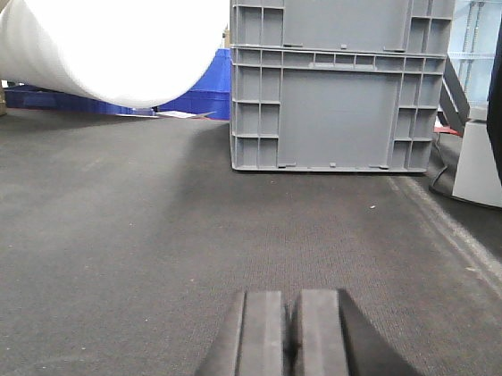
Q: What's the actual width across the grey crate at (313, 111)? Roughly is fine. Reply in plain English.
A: The true width of the grey crate at (313, 111) is 0.22 m.
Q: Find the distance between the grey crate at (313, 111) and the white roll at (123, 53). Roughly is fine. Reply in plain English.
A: The estimated distance from the white roll at (123, 53) to the grey crate at (313, 111) is 0.63 m.
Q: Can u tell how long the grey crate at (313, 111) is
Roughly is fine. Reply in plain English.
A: The actual length of the grey crate at (313, 111) is close to 0.39 m.
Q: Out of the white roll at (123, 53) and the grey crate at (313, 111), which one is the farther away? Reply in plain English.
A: Of the pair the white roll at (123, 53) and the grey crate at (313, 111), the one farther out is the white roll.
